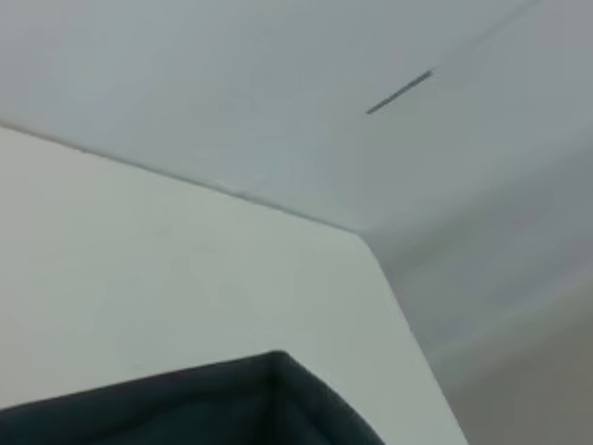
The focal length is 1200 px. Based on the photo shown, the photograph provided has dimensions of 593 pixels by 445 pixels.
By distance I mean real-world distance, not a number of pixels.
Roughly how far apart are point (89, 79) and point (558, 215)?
0.64 meters

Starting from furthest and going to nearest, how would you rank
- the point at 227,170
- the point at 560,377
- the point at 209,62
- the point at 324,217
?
the point at 560,377
the point at 324,217
the point at 227,170
the point at 209,62

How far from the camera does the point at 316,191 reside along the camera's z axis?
813mm

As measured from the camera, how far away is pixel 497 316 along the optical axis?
1.37 meters

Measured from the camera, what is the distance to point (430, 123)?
774 millimetres

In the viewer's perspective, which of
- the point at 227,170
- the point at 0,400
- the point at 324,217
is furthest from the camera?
the point at 324,217

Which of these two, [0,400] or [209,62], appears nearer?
[0,400]

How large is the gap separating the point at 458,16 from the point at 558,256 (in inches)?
24.82

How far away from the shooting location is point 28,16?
1.608 feet

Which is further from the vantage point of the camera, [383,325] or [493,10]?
[383,325]

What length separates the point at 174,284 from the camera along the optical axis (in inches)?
24.76

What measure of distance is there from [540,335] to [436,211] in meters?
0.63

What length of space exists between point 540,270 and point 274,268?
57.1 cm

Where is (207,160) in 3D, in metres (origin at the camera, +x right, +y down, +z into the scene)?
(-0.051, -0.036, 0.694)

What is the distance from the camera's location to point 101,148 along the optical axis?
0.63m

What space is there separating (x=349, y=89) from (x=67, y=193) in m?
0.18

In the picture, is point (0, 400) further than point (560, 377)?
No

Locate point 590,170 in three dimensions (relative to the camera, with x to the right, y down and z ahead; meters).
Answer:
(0.242, -0.042, 1.004)

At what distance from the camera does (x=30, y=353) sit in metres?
0.48

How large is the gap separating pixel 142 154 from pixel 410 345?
1.096 ft

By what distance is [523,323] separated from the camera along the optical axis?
144.4 cm

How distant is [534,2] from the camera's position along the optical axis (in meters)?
0.67

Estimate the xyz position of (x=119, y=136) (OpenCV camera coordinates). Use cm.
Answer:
(-9.1, -4.4, 62.0)
